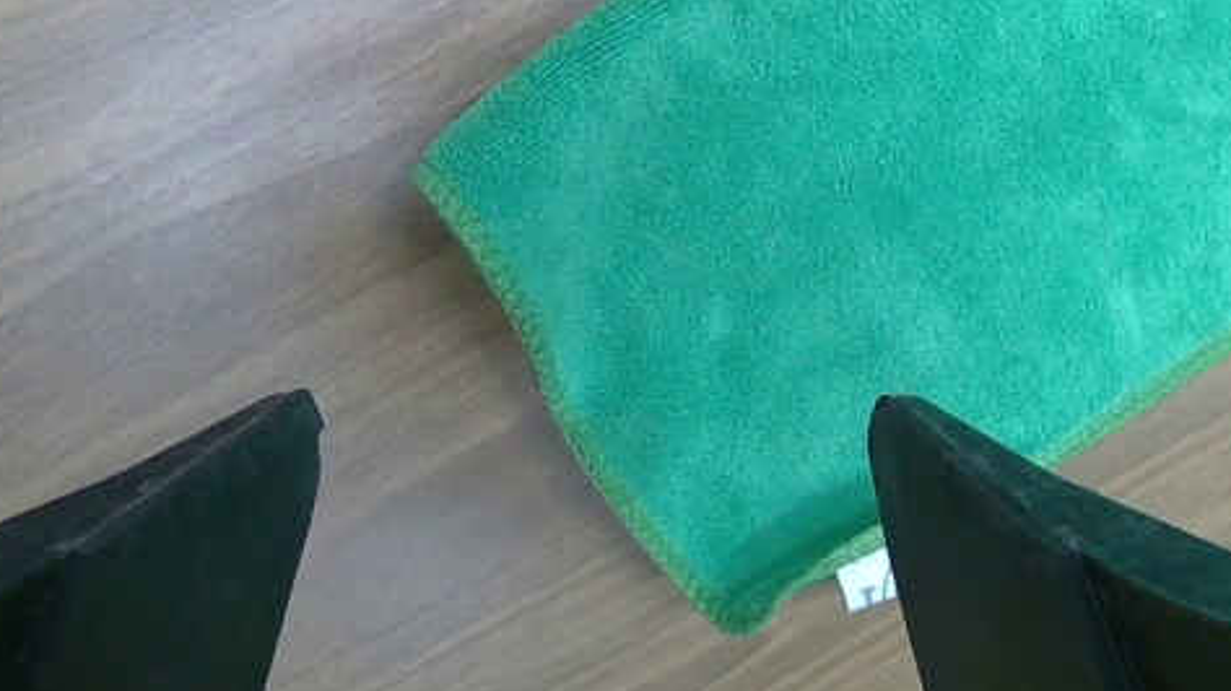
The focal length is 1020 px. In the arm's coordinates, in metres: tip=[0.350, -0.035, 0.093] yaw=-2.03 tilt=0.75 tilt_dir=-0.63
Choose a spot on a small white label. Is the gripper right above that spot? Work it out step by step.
Small white label: pixel (866, 580)
Where the gripper would land: (555, 329)
Gap right in the picture ≈ 0.071 m
Gap up in the picture ≈ -0.062 m
Picture right, in the arm's axes = (cos(yaw), sin(yaw)) = (cos(-2.03), sin(-2.03)) = (-0.443, -0.896)
Picture up, in the arm's axes = (-sin(yaw), cos(yaw)) = (0.896, -0.443)
Move = gap right × picture right + gap up × picture up = 0.071 × (-0.443, -0.896) + (-0.062) × (0.896, -0.443) = (-0.087, -0.036) m
Target = tip + move = (0.350, -0.035) + (-0.087, -0.036) = (0.263, -0.071) m
Distance to move = √((-0.087)² + (-0.036)²) = 0.094 m
Lined up (within 0.02 m)? 0.094 ≥ 0.02, so no
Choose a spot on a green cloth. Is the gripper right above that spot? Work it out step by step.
Green cloth: pixel (1037, 105)
Where the gripper would land: (555, 329)
Gap right in the picture ≈ 0.113 m
Gap up in the picture ≈ 0.047 m
Picture right, in the arm's axes = (cos(yaw), sin(yaw)) = (cos(-2.03), sin(-2.03)) = (-0.443, -0.896)
Picture up, in the arm's axes = (-sin(yaw), cos(yaw)) = (0.896, -0.443)
Move = gap right × picture right + gap up × picture up = 0.113 × (-0.443, -0.896) + 0.047 × (0.896, -0.443) = (-0.008, -0.122) m
Target = tip + move = (0.350, -0.035) + (-0.008, -0.122) = (0.342, -0.157) m
Distance to move = √((-0.008)² + (-0.122)²) = 0.122 m
Lined up (within 0.02 m)? 0.122 ≥ 0.02, so no
